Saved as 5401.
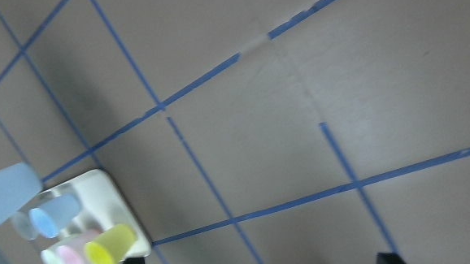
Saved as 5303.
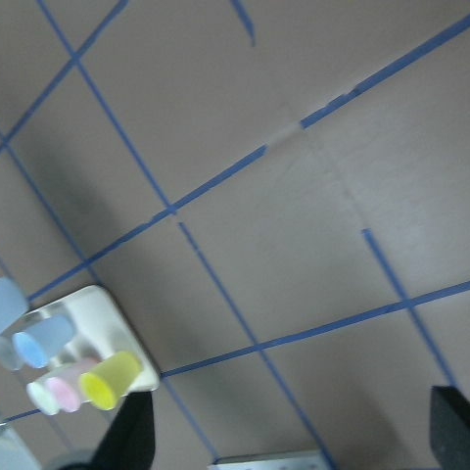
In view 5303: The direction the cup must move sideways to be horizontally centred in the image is right.
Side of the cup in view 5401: left.
